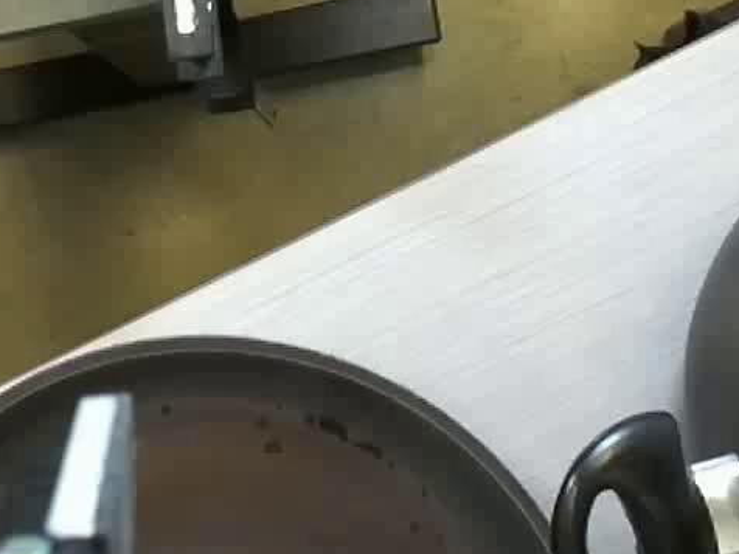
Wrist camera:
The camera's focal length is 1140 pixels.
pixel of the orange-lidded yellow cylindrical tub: No orange-lidded yellow cylindrical tub visible
depth of the pot at [722, 266]: 469 mm
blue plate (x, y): Not visible
